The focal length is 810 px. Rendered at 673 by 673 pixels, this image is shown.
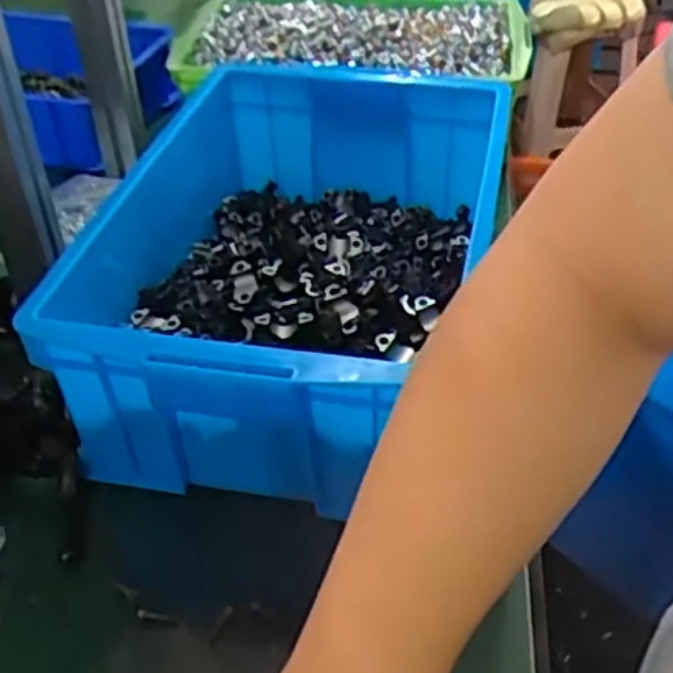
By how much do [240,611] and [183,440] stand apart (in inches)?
5.07

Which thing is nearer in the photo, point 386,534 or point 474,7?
point 386,534

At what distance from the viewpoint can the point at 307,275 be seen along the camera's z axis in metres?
0.653

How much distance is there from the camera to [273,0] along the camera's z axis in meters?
1.058

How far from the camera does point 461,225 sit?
2.698 ft

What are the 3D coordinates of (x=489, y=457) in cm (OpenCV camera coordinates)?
(5.9, 4.6, 31.0)

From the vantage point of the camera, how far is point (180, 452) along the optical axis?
0.602m

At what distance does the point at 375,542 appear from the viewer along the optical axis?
31.6 cm

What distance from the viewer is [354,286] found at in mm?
644

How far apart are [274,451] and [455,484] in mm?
279

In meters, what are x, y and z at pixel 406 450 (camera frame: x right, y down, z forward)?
(0.027, 0.045, 0.317)

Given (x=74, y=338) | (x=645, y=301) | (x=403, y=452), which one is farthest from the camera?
(x=74, y=338)

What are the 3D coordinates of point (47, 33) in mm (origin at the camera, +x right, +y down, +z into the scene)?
(-355, -371, 1012)

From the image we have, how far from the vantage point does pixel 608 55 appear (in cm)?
268.3

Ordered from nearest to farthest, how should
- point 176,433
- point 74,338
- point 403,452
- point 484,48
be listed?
1. point 403,452
2. point 74,338
3. point 176,433
4. point 484,48

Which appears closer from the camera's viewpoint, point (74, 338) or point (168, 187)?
point (74, 338)

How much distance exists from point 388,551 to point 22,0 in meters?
1.308

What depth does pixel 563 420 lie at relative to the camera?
30.8 cm

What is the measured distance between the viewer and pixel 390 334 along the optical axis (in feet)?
1.972

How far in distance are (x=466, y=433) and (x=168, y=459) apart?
13.75 inches

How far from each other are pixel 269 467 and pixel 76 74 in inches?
27.53

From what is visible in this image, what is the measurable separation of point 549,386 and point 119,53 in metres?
0.724

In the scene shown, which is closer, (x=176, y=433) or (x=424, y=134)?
(x=176, y=433)
